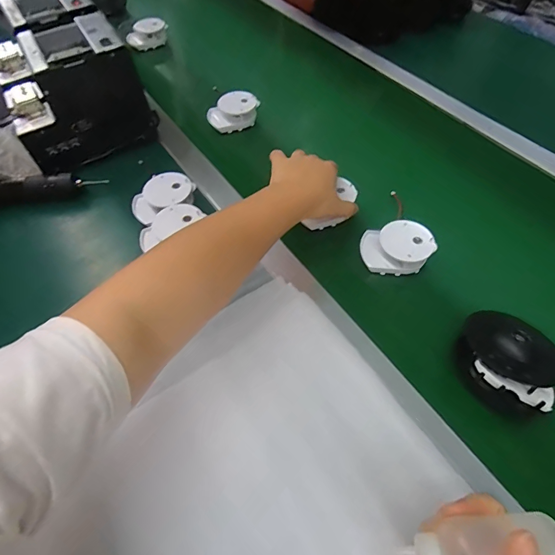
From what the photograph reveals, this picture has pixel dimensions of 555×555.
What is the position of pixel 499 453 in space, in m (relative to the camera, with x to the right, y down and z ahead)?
(0.534, 0.422, 0.924)

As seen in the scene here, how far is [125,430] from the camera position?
36.2 cm

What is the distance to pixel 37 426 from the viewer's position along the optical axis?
0.202 meters

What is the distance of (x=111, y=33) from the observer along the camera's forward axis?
0.535 metres

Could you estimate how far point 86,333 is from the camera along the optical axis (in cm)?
23.7

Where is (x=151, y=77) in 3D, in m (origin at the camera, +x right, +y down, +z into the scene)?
(-0.284, -0.452, 0.869)

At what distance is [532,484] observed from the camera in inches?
33.40

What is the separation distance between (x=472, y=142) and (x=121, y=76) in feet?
3.031

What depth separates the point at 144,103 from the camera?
0.572m

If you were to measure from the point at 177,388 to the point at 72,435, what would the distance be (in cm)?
17.1

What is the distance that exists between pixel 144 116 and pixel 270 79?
0.676m

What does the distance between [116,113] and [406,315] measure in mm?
989

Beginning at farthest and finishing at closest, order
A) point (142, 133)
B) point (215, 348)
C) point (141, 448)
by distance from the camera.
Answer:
point (142, 133) > point (215, 348) > point (141, 448)

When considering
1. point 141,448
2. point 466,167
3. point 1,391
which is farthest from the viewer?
point 466,167

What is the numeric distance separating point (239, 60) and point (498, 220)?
0.881 m

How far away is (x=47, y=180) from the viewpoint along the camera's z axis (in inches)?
20.87

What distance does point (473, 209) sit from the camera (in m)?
1.100

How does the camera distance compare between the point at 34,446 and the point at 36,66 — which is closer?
the point at 34,446

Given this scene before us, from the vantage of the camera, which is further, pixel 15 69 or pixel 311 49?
pixel 311 49

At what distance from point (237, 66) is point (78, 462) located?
47.61 inches

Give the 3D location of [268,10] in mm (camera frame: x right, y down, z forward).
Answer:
(-24, -712, 1026)

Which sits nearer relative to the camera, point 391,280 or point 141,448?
point 141,448

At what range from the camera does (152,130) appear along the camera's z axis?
60.2cm
